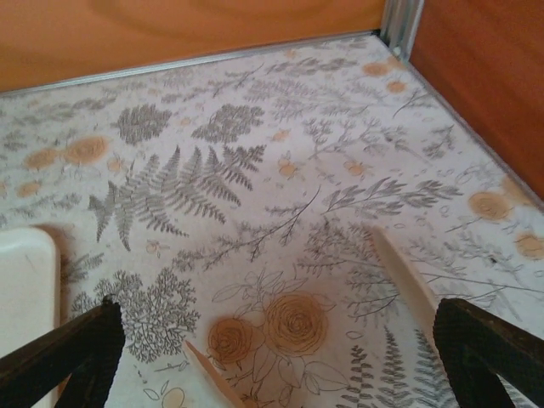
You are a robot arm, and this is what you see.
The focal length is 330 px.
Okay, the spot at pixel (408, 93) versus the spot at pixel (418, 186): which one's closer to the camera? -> The spot at pixel (418, 186)
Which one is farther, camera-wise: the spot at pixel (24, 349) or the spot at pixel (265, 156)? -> The spot at pixel (265, 156)
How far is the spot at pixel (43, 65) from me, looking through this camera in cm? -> 40 centimetres
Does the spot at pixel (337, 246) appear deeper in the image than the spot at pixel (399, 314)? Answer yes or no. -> Yes
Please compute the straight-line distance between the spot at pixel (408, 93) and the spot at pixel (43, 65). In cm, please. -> 43 centimetres
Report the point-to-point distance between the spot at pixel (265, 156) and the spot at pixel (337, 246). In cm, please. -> 11 centimetres
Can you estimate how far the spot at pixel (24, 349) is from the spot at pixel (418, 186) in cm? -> 26 centimetres
